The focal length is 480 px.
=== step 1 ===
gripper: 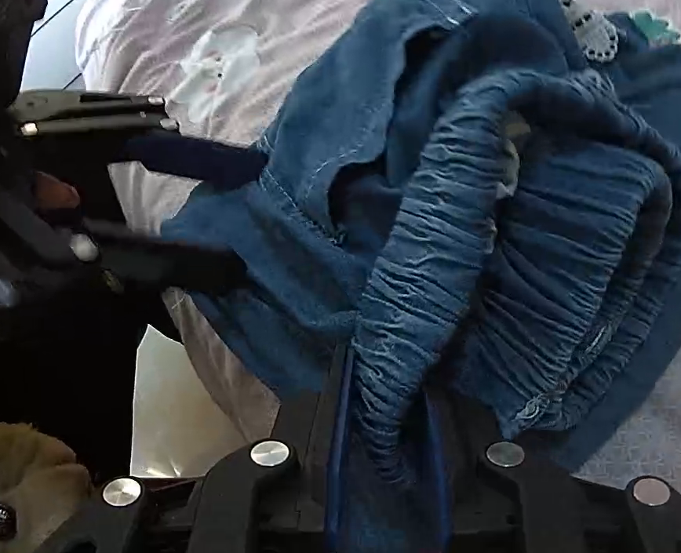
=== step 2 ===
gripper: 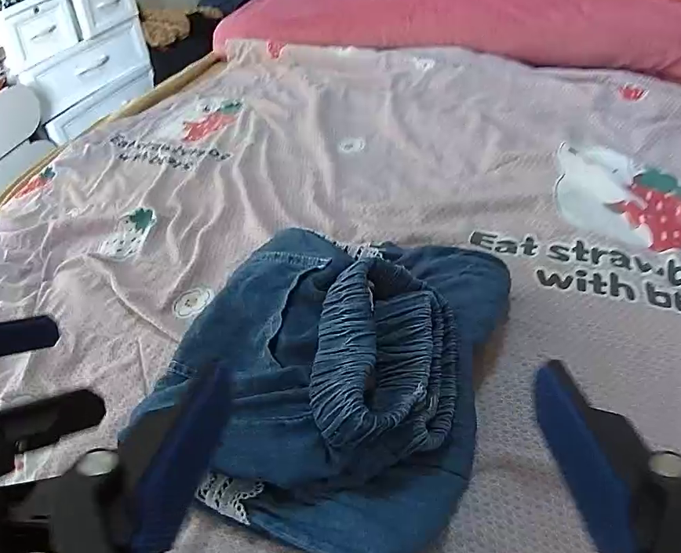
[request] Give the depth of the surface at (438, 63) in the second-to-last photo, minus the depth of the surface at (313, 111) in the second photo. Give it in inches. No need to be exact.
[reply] -18 in
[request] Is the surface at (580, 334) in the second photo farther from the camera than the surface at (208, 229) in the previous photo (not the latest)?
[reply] yes
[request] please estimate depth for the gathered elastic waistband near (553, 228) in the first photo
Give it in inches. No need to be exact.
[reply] roughly 4 in
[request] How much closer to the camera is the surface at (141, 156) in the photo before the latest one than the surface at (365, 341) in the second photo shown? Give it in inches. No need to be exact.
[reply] 2 in
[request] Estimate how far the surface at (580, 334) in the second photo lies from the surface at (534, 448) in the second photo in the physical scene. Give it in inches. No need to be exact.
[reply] roughly 3 in
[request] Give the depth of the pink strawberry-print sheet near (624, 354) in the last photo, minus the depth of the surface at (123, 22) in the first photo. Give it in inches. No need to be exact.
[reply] -6 in
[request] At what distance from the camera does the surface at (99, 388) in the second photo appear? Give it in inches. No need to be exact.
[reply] roughly 12 in
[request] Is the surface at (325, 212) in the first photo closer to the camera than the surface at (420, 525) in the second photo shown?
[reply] yes
